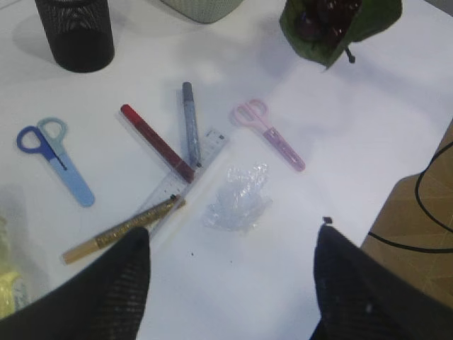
Given a maximum fingertip travel of 10 inches, is the green leaf located at (376, 14) within reach of the gripper? Return a boolean.
True
Which horizontal direction should the yellow-liquid plastic bottle located at (13, 290) be moved so that it is in the centre of the image, not off to one side?
right
For the green leaf located at (376, 14) to reach the yellow-liquid plastic bottle located at (13, 290), which vertical direction in the image does it need to move?
down
